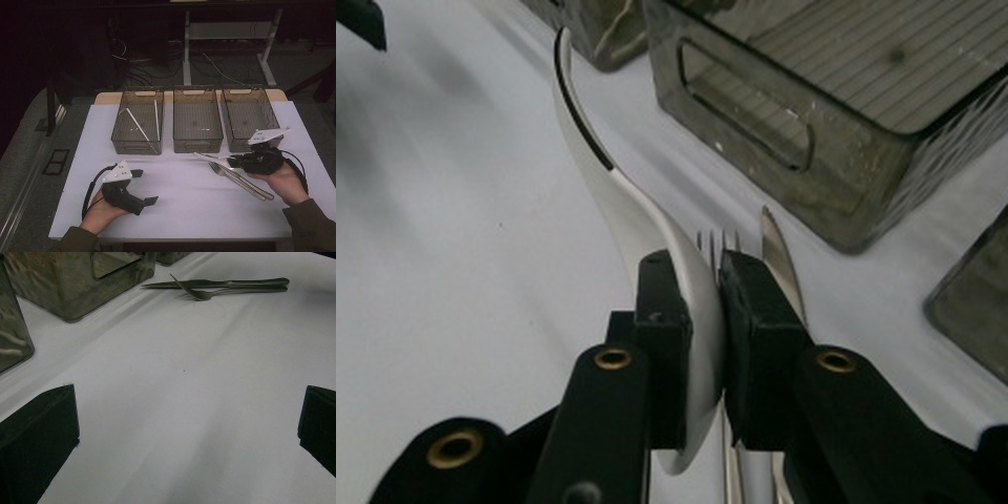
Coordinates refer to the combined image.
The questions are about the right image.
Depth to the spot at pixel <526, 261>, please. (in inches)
Maybe 9.1 in.

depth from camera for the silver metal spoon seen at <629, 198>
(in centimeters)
11.2 cm, roughly.

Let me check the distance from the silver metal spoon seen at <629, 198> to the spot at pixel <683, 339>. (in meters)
It's about 0.049 m.

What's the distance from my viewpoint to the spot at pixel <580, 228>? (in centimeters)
23.7 cm, roughly.

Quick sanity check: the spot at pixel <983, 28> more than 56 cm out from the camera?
No.

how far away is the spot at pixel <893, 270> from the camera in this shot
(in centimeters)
Roughly 20.7 cm.

